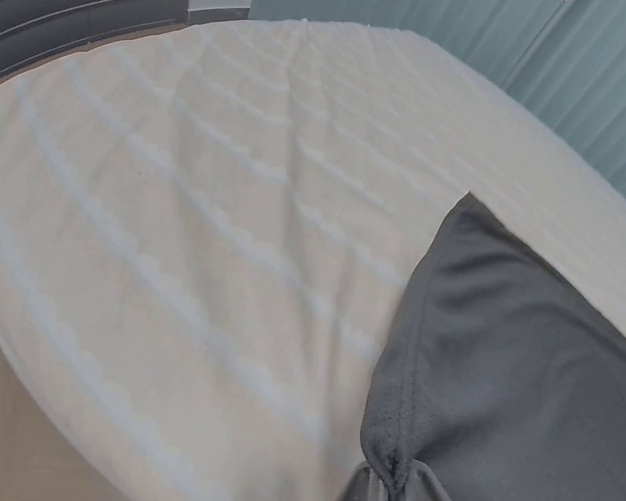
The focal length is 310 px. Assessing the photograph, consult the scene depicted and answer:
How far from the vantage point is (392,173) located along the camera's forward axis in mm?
378

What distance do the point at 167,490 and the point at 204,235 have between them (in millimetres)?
180

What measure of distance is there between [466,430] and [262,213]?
244 millimetres

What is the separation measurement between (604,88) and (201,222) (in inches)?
65.68

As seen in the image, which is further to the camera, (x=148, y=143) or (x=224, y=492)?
(x=148, y=143)

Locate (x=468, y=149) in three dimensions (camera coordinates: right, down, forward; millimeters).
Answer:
(267, -190, 506)

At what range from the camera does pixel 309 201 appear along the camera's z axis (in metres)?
0.31

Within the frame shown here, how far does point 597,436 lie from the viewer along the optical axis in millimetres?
191

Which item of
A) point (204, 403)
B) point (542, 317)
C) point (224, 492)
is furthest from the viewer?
point (542, 317)

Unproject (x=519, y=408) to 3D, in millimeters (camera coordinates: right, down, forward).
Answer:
(172, 133, 201)

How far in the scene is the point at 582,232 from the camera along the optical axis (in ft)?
1.55

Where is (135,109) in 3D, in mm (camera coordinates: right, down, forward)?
(-207, -163, 337)

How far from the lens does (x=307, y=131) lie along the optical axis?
38.7 centimetres

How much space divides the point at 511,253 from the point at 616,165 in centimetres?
144.2

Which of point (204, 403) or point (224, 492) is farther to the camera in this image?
point (204, 403)

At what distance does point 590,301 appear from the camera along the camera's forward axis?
34.0cm

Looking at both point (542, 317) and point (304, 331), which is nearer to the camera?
point (304, 331)

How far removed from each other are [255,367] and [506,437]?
201 millimetres

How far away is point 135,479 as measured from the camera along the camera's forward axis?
0.14 m

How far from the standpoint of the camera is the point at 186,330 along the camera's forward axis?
0.662ft

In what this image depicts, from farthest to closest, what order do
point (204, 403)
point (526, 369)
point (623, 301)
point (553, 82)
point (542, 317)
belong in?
point (553, 82) → point (623, 301) → point (542, 317) → point (526, 369) → point (204, 403)

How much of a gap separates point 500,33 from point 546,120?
46.7 centimetres

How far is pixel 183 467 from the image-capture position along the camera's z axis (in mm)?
152
